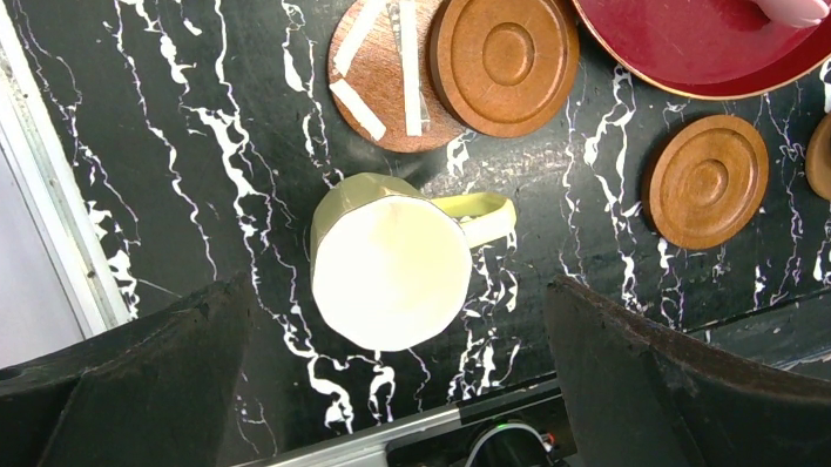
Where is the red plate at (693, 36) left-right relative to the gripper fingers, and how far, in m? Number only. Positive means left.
-0.216

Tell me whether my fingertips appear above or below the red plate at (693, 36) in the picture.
below

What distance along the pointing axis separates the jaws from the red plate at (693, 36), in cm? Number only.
26.1

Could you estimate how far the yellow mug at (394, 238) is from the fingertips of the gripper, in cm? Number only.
10.4

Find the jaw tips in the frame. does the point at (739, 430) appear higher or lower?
lower

